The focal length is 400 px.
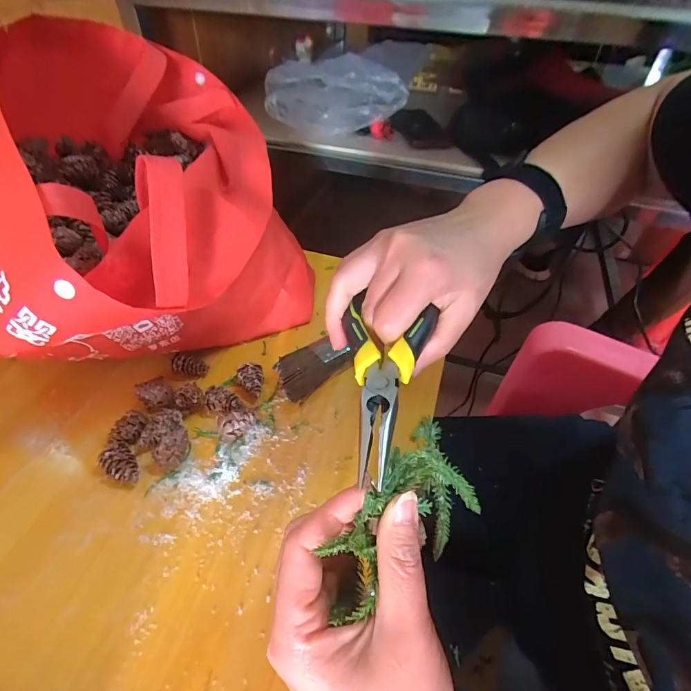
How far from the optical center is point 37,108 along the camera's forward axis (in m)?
0.436

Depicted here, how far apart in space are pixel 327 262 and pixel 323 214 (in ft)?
1.345

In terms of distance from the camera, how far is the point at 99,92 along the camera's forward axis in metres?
0.444

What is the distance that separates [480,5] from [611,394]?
1.798 feet

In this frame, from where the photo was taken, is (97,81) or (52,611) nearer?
(52,611)

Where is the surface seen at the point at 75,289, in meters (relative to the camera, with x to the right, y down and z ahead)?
(-0.158, -0.033, 0.236)

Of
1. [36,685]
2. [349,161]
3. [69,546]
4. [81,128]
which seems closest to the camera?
[36,685]

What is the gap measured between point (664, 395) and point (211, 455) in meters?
0.306

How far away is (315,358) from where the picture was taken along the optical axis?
381 mm

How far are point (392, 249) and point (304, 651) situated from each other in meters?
0.194

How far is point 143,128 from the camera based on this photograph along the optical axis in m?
0.497

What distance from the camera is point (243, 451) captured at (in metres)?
0.332

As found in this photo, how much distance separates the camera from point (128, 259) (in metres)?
0.284

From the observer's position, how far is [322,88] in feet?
2.286

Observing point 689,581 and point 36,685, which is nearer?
point 689,581

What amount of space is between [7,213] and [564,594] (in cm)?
48.8

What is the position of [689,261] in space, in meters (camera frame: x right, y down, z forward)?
(0.737, -0.180, 0.861)

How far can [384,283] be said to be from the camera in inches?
9.33

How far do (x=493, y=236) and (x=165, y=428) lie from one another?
0.930ft

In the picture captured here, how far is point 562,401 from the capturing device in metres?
0.461

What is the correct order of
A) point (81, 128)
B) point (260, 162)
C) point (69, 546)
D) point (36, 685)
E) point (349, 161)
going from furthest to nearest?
1. point (349, 161)
2. point (81, 128)
3. point (260, 162)
4. point (69, 546)
5. point (36, 685)

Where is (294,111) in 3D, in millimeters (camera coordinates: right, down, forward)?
(-89, -406, 699)
